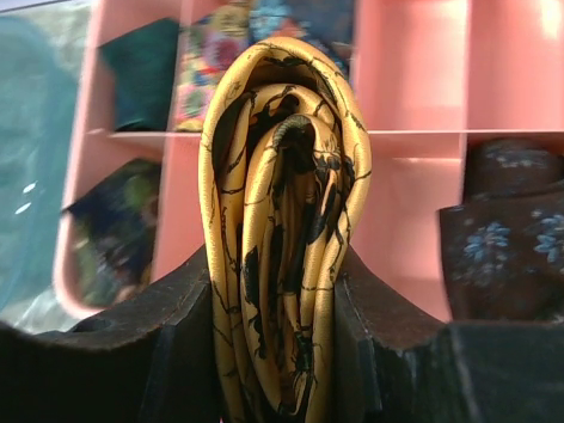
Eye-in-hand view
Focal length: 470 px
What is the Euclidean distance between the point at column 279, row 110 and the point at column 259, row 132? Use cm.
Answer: Approx. 0.7cm.
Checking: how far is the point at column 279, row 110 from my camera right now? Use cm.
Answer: Approx. 10.5cm.
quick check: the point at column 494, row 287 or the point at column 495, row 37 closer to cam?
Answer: The point at column 494, row 287.
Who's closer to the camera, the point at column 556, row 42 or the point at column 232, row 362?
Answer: The point at column 232, row 362.
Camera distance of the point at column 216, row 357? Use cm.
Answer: Approx. 9.6cm.
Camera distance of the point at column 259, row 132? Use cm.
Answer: Approx. 10.5cm.
